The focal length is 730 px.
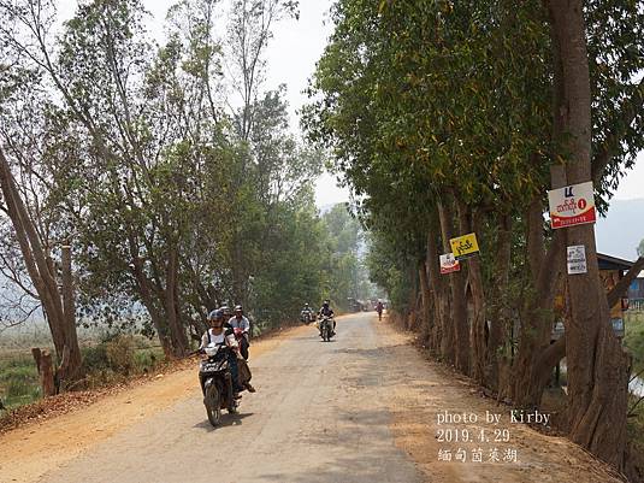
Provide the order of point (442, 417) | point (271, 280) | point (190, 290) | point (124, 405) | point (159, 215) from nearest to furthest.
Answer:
point (442, 417) → point (124, 405) → point (159, 215) → point (190, 290) → point (271, 280)

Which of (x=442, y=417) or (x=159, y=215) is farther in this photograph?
(x=159, y=215)

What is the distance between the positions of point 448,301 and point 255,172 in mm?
21012

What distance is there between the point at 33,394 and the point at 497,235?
19733mm

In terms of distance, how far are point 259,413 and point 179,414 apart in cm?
135

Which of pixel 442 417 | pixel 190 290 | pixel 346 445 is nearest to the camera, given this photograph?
pixel 346 445

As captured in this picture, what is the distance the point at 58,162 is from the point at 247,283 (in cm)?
1678

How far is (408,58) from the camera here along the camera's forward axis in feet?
31.3

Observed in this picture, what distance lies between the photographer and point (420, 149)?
9.90 meters

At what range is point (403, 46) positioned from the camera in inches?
382

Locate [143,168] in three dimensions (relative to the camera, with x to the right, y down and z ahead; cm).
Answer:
(-645, -266, 2654)

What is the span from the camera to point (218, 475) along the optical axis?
24.6 feet

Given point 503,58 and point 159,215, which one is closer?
point 503,58

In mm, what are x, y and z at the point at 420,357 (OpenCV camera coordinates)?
(3070, 3595, 22893)

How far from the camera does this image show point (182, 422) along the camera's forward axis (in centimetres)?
1115

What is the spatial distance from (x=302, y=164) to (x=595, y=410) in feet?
123

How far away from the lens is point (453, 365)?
1955 centimetres

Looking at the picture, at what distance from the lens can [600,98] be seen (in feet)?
34.3

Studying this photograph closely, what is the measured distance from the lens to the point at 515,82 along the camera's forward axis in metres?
9.68

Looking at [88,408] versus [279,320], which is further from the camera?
[279,320]

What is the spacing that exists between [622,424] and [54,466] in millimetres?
6795

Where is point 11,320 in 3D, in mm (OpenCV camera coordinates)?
(-9999, 2558, 23551)

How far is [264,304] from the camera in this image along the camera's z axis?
4603 cm
